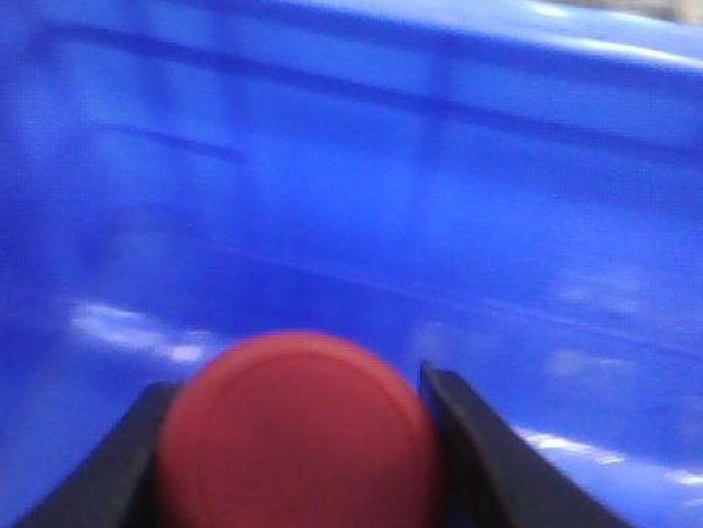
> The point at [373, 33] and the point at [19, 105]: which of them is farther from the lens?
the point at [19, 105]
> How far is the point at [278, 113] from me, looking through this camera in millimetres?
249 mm
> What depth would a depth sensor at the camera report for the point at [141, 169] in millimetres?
303 mm
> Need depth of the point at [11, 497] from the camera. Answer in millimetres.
291 mm
